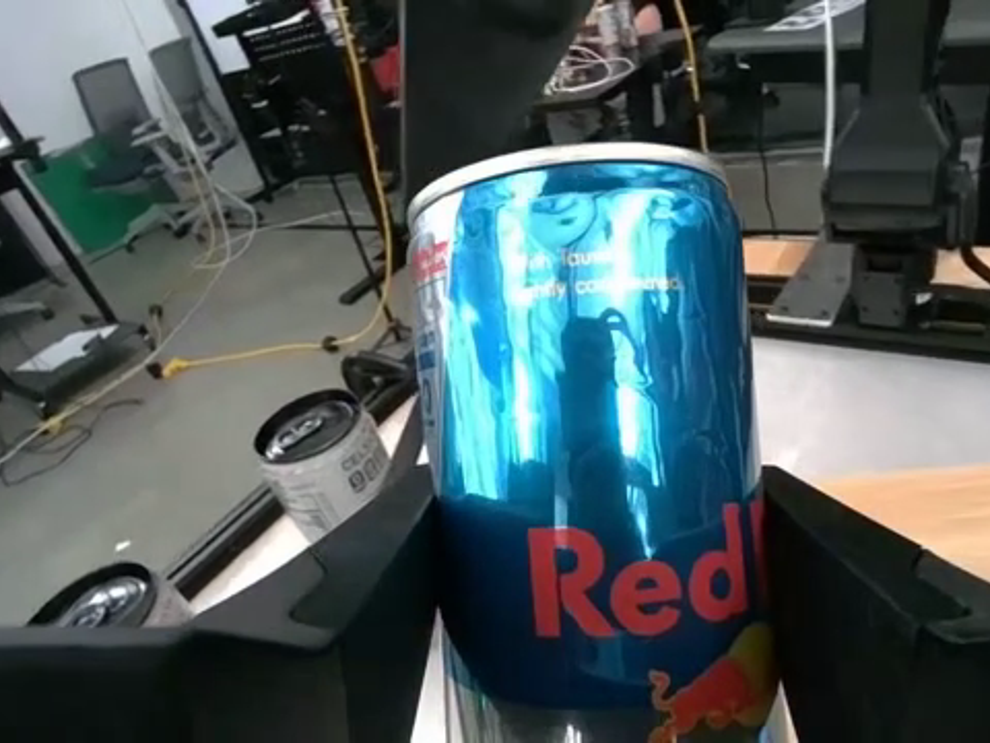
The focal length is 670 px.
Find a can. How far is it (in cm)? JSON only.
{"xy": [582, 341], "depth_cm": 8.3}
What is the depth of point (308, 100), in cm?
230.5
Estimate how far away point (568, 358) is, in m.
0.083
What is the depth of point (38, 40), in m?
4.350
